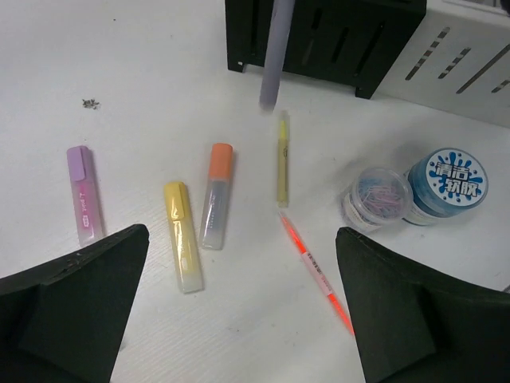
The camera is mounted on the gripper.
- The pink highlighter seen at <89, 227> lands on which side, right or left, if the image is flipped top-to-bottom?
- Left.
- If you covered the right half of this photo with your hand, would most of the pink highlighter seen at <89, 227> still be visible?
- Yes.
